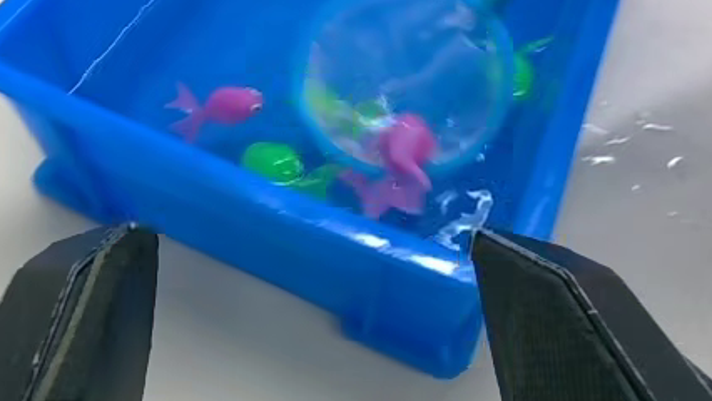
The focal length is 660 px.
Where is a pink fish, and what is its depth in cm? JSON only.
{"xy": [229, 106], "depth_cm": 26.9}
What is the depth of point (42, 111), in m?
0.206
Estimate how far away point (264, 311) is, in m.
0.236
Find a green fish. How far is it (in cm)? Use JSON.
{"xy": [274, 161], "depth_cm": 25.0}
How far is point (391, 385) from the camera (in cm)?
22.2
